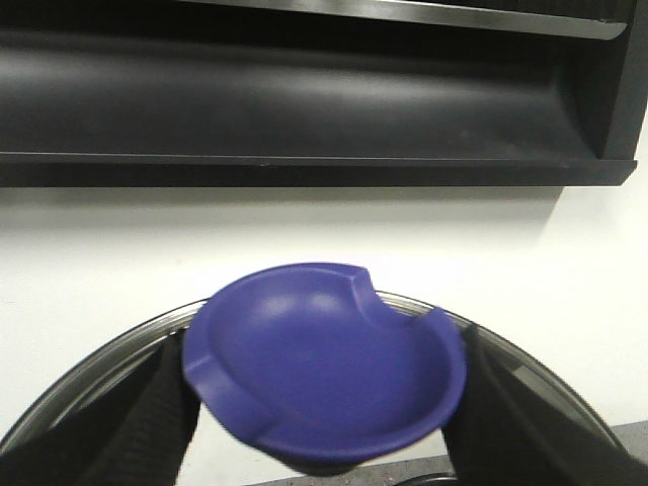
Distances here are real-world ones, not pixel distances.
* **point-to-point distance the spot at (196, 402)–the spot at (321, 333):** 30 millimeters
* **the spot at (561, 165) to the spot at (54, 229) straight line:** 406 millimeters
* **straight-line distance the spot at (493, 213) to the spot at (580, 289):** 139 millimeters
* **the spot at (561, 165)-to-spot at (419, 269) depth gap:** 66 millimeters
